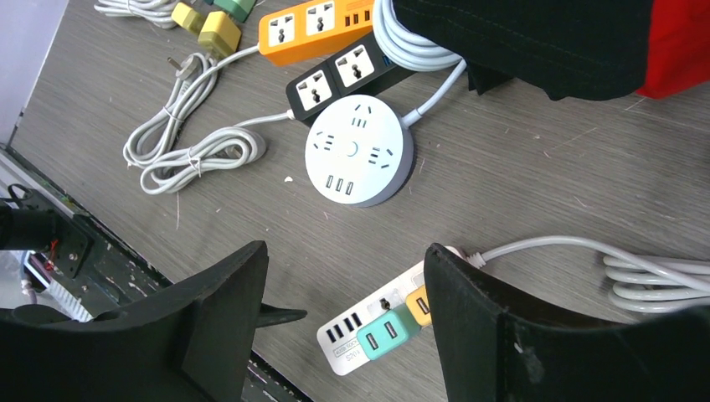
Operator: Suppose the teal plug at [383, 335] were placed in the yellow plug at [220, 33]'s spot. Would it appear larger in the camera image than it does now?
Robot: no
Operator: With view-space z negative in front of the camera, would the teal plug at [383, 335] or the yellow plug at [220, 33] have a z of greater magnitude? Answer the teal plug at [383, 335] or the yellow plug at [220, 33].
Robot: the yellow plug
Operator: To shift a zoomed-in viewing window from the yellow plug at [220, 33] over to the teal plug at [383, 335], would the window move right or left?
Robot: right
Operator: Would it be wrong to deny that the teal plug at [383, 335] is to the right of the yellow plug at [220, 33], from the camera's perspective?
Robot: yes
